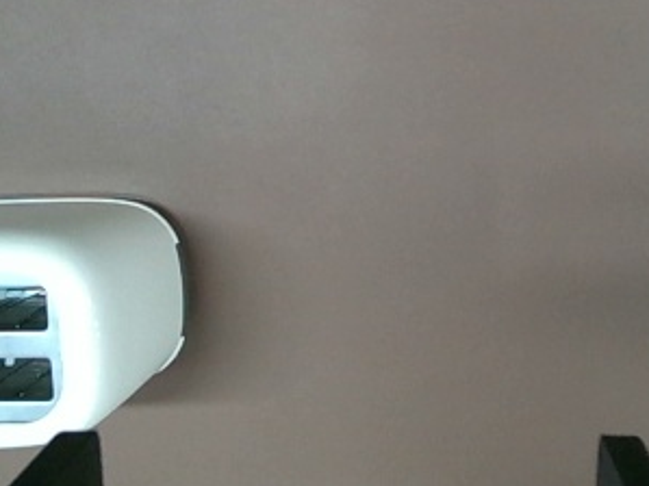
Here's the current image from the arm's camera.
**Question:** How far back from the lens is the point at [552, 395]?
A: 24.4 inches
B: 53.6 inches
**Answer:** A

**Question:** Less than 40 inches between the lens and the point at [79, 139]?
A: No
B: Yes
**Answer:** B

**Question:** What's the depth of the point at [68, 211] in this frame?
A: 48.2 inches
B: 23.4 inches
C: 99.1 inches
**Answer:** B

**Question:** From the camera, how far is the point at [261, 228]?
A: 12.1 inches
B: 17.3 inches
C: 8.5 inches
D: 24.8 inches
**Answer:** D

**Question:** Please report the distance between the lens and the point at [446, 213].
A: 115.6 inches
B: 24.0 inches
C: 52.7 inches
D: 253.4 inches
**Answer:** B

**Question:** What's the distance to the point at [285, 480] from the camera position?
A: 25.9 inches
B: 12.4 inches
**Answer:** A

